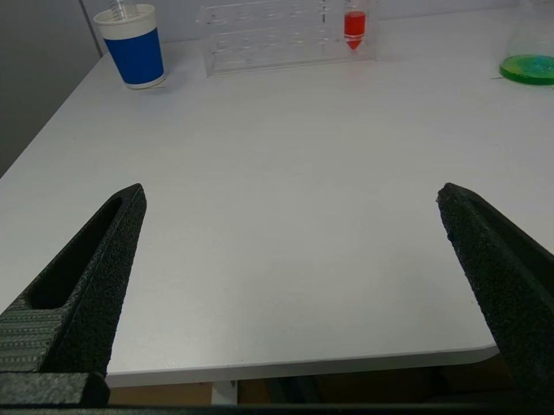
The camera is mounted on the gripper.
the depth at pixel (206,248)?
0.290 metres from the camera.

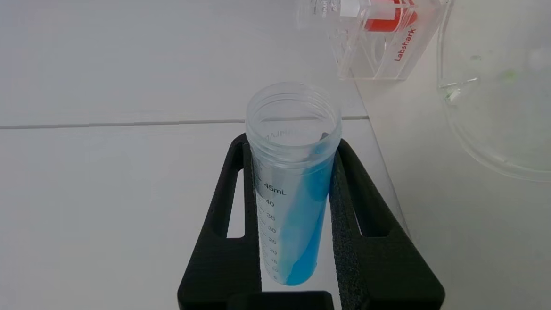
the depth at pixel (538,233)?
0.210 metres from the camera.

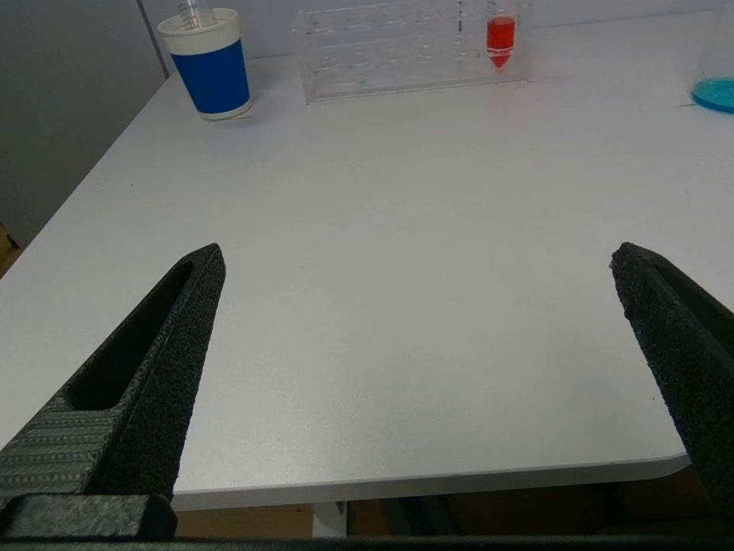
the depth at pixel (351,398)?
0.256 metres from the camera.

